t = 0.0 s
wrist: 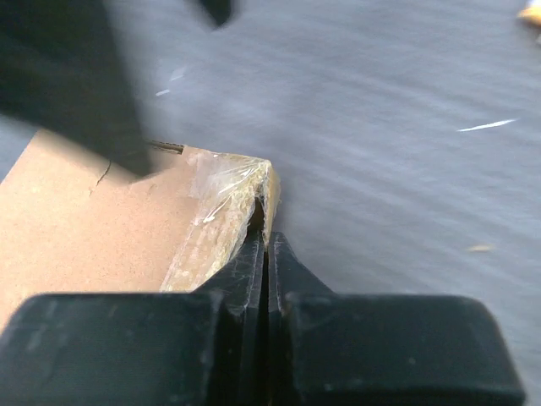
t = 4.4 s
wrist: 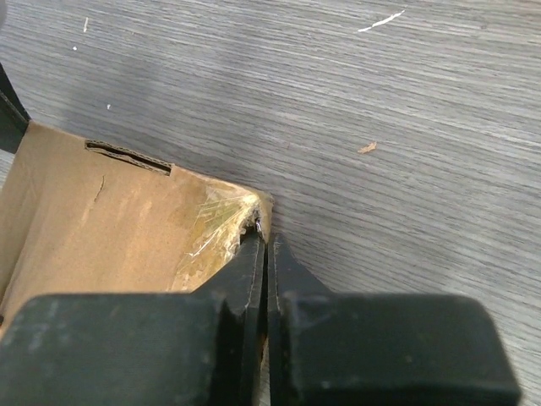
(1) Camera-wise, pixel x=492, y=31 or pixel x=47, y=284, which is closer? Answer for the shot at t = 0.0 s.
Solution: pixel x=47, y=284
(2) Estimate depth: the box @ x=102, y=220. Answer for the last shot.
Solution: approximately 15 centimeters
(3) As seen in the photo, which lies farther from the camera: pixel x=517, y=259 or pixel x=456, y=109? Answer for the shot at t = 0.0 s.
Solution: pixel x=456, y=109
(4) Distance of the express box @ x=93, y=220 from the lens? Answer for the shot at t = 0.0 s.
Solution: approximately 17 centimeters
